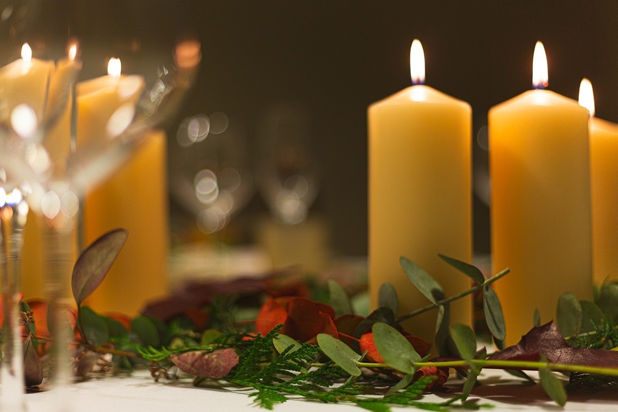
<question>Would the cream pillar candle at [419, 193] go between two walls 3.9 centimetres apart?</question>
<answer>nope</answer>
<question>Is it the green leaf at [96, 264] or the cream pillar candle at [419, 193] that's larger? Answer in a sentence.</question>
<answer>Judging true size, the larger of the green leaf at [96, 264] and the cream pillar candle at [419, 193] is the cream pillar candle.</answer>
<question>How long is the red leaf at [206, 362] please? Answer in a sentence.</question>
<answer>The span of the red leaf at [206, 362] along its longest direction is 3.6 centimetres.</answer>
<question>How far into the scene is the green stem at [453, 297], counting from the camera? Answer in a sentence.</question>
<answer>The camera is separated from the green stem at [453, 297] by 51.4 centimetres.</answer>
